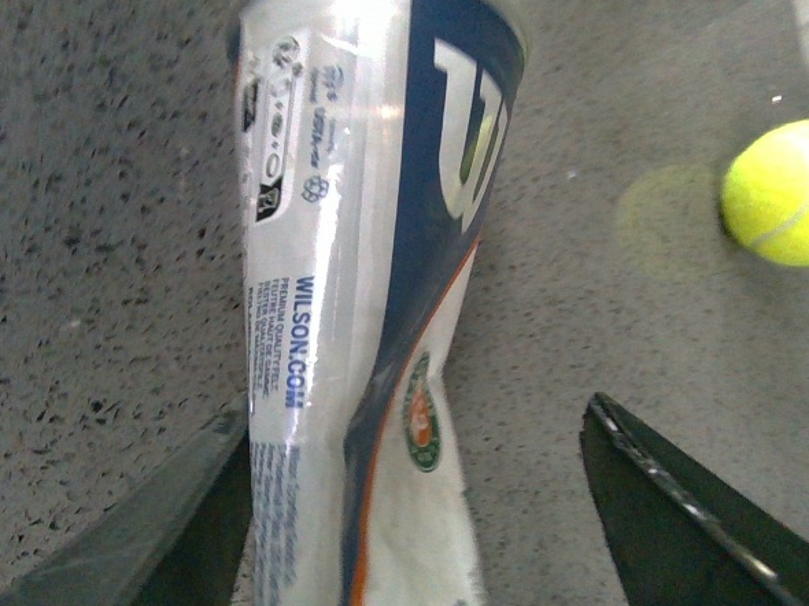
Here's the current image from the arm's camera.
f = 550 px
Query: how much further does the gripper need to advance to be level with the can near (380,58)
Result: The can near (380,58): 1.5 cm.
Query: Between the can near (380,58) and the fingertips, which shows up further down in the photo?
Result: In the photo, the fingertips appear further down.
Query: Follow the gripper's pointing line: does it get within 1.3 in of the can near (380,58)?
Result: No
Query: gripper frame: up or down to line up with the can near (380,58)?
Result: Move the gripper up.
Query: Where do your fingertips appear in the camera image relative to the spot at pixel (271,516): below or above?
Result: In the camera image, the fingertips are above the spot at pixel (271,516).
